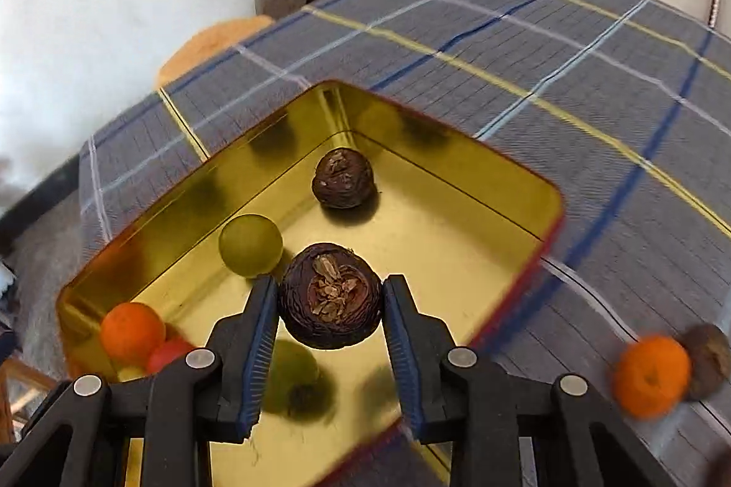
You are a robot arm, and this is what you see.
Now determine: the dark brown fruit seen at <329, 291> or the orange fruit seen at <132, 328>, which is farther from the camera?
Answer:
the orange fruit
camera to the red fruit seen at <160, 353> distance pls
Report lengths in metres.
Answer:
0.169 m
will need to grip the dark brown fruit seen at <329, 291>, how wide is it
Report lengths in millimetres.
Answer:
29 mm
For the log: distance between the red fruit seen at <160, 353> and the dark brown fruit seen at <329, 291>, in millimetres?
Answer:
122 mm
